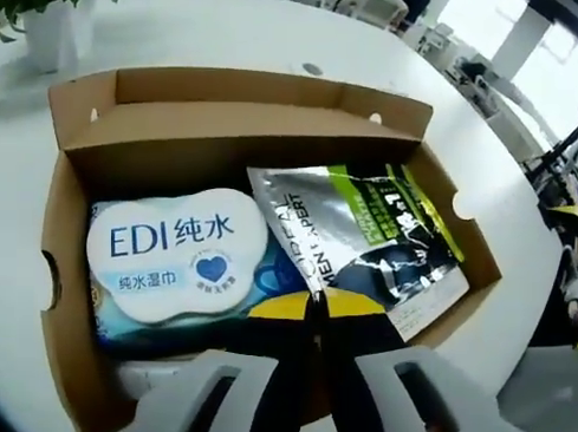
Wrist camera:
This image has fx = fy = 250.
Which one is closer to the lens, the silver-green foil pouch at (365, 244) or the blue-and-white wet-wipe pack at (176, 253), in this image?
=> blue-and-white wet-wipe pack
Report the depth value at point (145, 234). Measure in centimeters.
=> 12.5
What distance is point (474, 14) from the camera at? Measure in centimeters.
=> 268.8
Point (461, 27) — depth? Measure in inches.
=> 121.2
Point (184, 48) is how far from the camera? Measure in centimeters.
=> 32.7
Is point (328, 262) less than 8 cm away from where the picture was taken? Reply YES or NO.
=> NO
